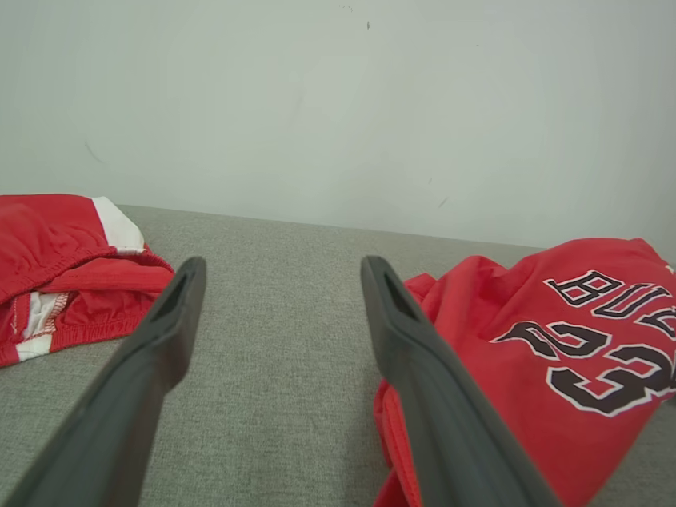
how far between the garment seen at [567, 337] and the surface at [59, 443]
Roughly is fine.
Best guess: 30 centimetres.
Any idea how far the surface at [502, 46] is from the surface at [570, 266]? Roughly is fine.
About 36 centimetres, straight-line.
Depth to the garment seen at [567, 337], please. Roughly is fine.
Approximately 29 centimetres.
What distance separates the surface at [570, 266] from the camera? Roughly is fine.
Maybe 36 centimetres.
